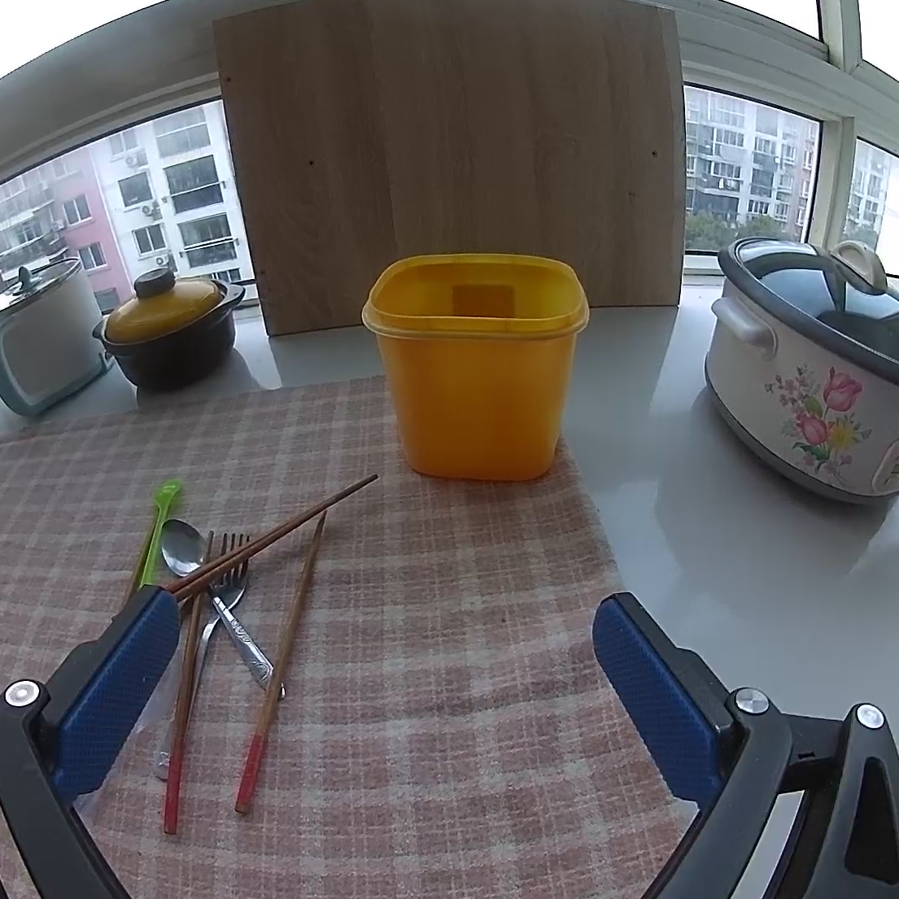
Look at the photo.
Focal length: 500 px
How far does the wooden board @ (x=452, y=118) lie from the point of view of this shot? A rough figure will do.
0.47m
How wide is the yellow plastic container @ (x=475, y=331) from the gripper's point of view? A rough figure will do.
0.12m
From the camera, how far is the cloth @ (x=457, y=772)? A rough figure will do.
0.22m
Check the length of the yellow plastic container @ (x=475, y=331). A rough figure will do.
0.18m
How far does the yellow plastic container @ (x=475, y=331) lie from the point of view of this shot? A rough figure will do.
0.28m
